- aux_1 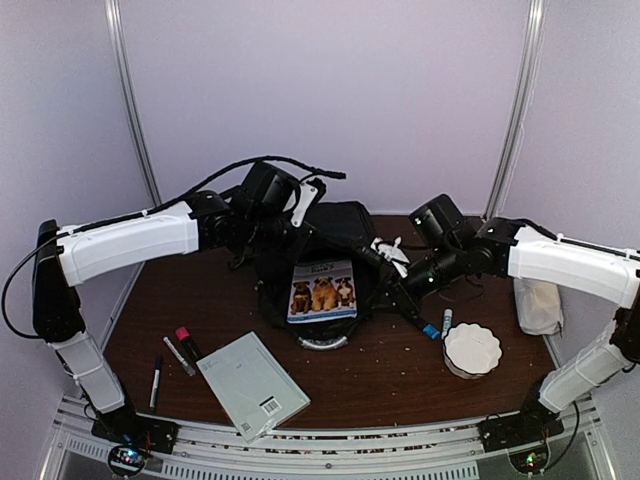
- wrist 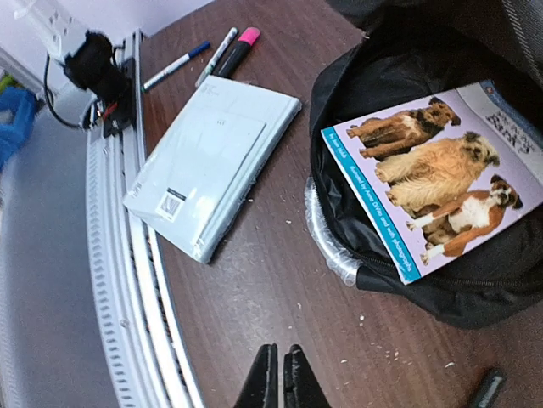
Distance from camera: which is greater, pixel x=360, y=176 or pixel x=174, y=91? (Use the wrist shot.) pixel x=174, y=91
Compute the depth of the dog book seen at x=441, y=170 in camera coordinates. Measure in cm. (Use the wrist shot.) approximately 20.6 cm
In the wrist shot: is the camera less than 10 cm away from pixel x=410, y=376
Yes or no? no
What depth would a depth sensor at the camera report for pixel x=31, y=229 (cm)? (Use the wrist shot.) approximately 42.7 cm
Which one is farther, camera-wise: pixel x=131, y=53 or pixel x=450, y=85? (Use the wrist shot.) pixel x=131, y=53
